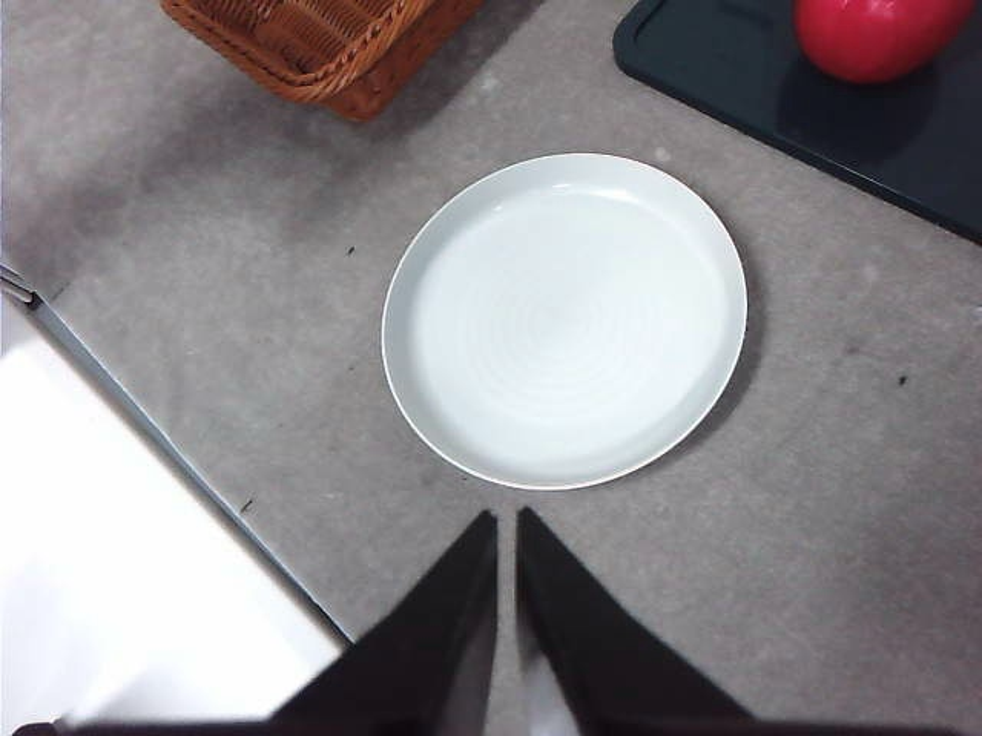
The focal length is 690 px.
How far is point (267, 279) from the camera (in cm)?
42.7
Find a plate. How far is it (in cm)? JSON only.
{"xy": [565, 319], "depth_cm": 36.2}
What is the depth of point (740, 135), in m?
0.377
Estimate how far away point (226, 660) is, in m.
0.349
